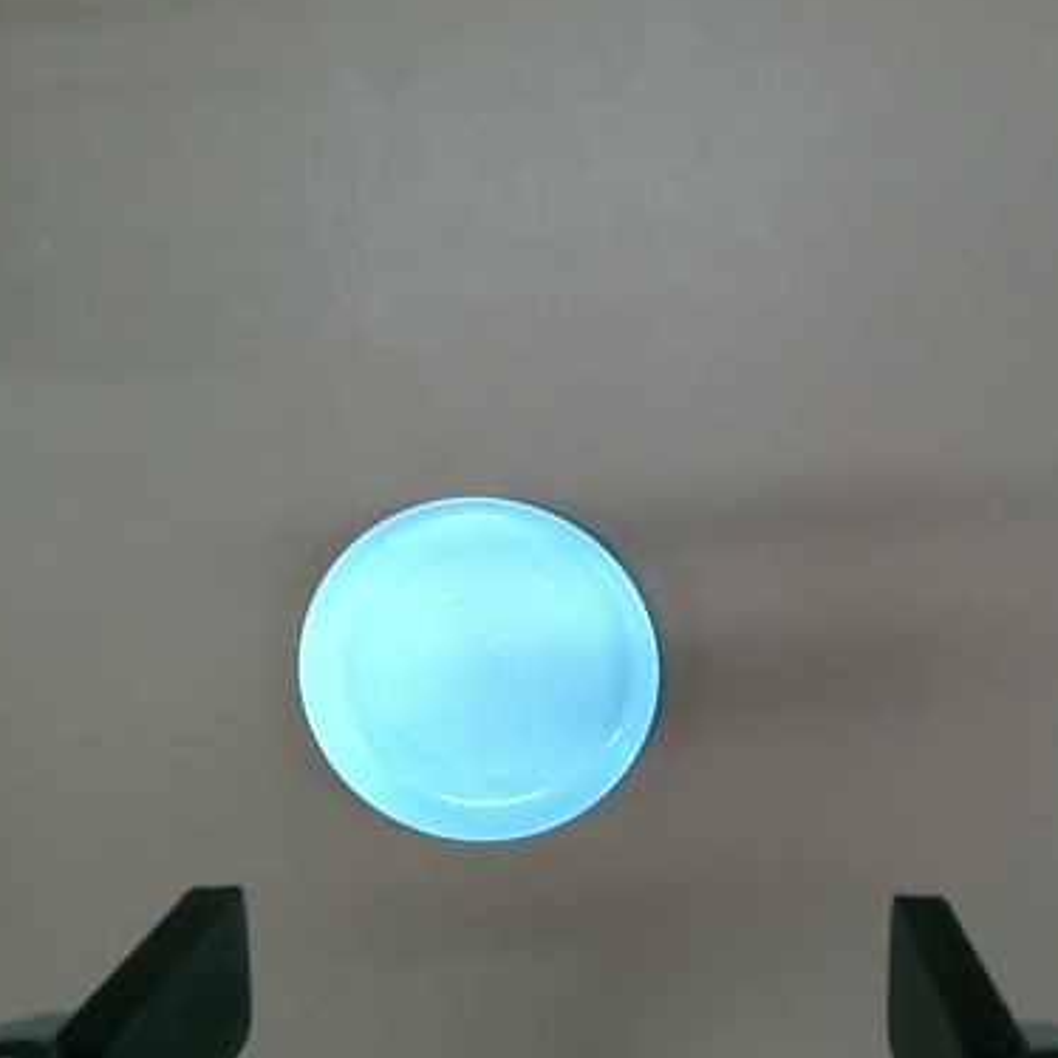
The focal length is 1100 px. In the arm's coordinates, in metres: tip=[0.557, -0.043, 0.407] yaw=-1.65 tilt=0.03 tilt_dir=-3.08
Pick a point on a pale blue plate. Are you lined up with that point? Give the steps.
Pale blue plate: at (479, 646)
Spot straight below the gripper: (620, 523)
Error right in the image ≈ -0.075 m
Error up in the image ≈ -0.064 m
Image right, in the arm's axes = (cos(yaw), sin(yaw)) = (cos(-1.65), sin(-1.65)) = (-0.079, -0.997)
Image up, in the arm's axes = (-sin(yaw), cos(yaw)) = (0.997, -0.079)
Move = error right × image right + error up × image up = -0.075 × (-0.079, -0.997) + (-0.064) × (0.997, -0.079) = (-0.058, 0.080) m
Goal = tip + move = (0.557, -0.043) + (-0.058, 0.080) = (0.499, 0.037) m
Distance to move = √((-0.058)² + 0.080²) = 0.099 m
Lined up (within 0.02 m)? 0.099 ≥ 0.02, so no
